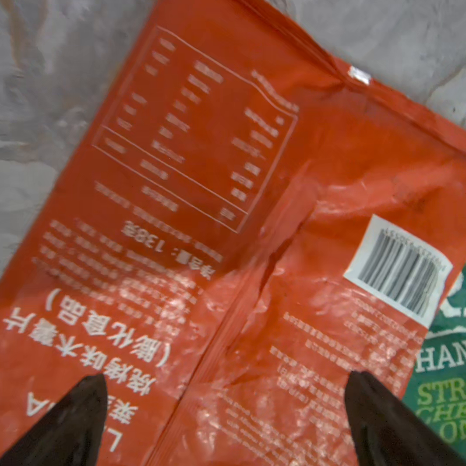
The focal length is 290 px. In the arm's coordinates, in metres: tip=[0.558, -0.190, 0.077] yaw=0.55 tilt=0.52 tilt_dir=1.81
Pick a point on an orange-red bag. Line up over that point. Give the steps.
Orange-red bag: pixel (249, 238)
Going straight down, the gripper lands at: (209, 329)
Offset right in the picture ≈ 0.019 m
Offset up in the picture ≈ 0.041 m
Picture right, in the arm's axes = (cos(yaw), sin(yaw)) = (cos(0.55), sin(0.55)) = (0.853, 0.523)
Picture up, in the arm's axes = (-sin(yaw), cos(yaw)) = (-0.523, 0.853)
Move = offset right · picture right + offset up · picture up = 0.019 · (0.853, 0.523) + 0.041 · (-0.523, 0.853) = (-0.005, 0.045) m
Goal = tip + move = (0.558, -0.190) + (-0.005, 0.045) = (0.553, -0.145) m
Distance to move = √((-0.005)² + 0.045²) = 0.045 m
Lined up before the move (within 0.02 m)? 0.045 ≥ 0.02, so no
